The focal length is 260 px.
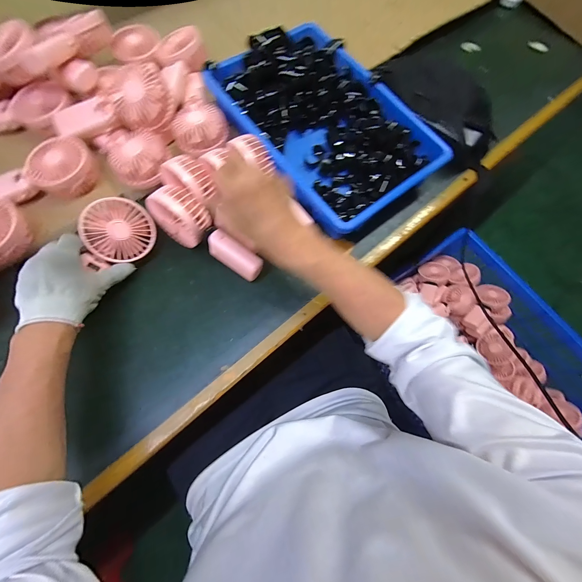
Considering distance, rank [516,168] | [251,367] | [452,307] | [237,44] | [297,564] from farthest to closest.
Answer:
[516,168] > [452,307] > [237,44] > [251,367] > [297,564]

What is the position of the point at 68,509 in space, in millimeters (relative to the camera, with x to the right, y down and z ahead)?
(-208, 204, 247)

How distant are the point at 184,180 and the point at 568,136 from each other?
1893 millimetres

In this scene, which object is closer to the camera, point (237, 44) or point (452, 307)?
point (237, 44)

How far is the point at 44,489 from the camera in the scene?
0.23m

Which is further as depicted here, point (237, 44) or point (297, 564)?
point (237, 44)

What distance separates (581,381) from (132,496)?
4.417 feet

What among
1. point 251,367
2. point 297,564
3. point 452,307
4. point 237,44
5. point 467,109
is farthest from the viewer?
point 452,307

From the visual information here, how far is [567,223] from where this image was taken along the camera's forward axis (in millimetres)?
1236

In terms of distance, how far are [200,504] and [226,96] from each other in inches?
25.65

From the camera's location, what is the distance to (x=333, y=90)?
470 millimetres

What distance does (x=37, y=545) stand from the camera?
0.710 ft

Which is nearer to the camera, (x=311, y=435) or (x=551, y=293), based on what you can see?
(x=311, y=435)

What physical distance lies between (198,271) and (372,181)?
0.32 m

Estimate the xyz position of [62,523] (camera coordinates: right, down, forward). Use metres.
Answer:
(-0.206, 0.209, 0.238)

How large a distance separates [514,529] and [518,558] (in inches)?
0.60

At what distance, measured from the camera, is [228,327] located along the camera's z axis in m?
0.39

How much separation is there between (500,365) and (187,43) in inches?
41.99

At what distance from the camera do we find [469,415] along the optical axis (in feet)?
0.79

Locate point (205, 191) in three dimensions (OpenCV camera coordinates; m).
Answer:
(-0.123, -0.144, 0.381)

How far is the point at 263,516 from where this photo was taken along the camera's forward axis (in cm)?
30.5

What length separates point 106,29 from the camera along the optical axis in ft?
1.50

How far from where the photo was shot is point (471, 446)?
229 mm
